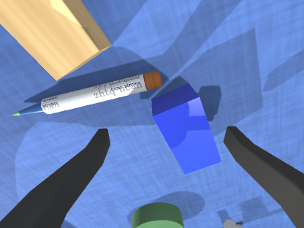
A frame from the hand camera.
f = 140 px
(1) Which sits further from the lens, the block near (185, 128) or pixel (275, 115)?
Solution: pixel (275, 115)
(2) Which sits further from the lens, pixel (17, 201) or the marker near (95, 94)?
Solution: pixel (17, 201)
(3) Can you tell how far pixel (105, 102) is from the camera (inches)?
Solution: approx. 4.6 in
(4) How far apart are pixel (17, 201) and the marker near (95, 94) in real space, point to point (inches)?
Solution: approx. 7.0 in
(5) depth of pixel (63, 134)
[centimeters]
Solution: approx. 13.1 cm
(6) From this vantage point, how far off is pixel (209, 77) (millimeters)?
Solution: approx. 107 mm
